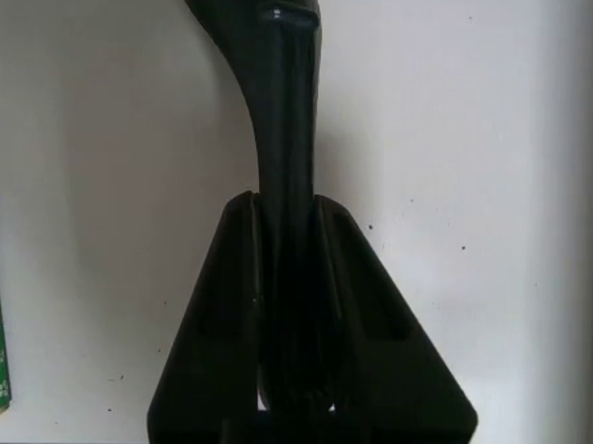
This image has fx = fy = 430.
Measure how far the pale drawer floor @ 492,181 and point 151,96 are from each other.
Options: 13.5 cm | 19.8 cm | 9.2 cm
13.5 cm
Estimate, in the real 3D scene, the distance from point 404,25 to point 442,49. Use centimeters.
1.7 cm.
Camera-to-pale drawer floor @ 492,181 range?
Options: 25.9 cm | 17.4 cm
17.4 cm
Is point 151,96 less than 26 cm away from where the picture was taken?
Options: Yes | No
Yes
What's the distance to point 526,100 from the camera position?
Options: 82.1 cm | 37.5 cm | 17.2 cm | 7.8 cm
17.2 cm
